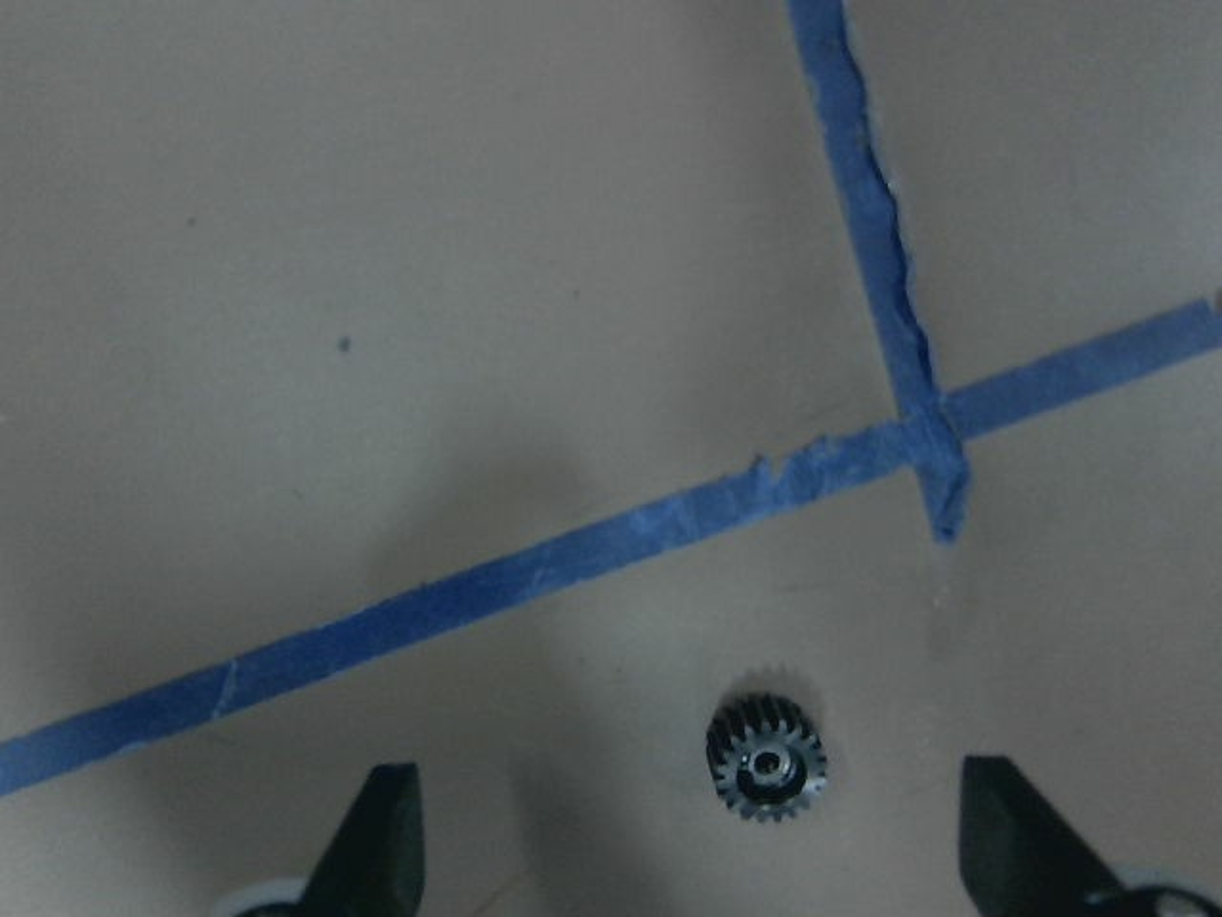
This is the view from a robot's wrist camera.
To grasp the gear at pixel column 760, row 746, what opening width is needed?
2.2 cm
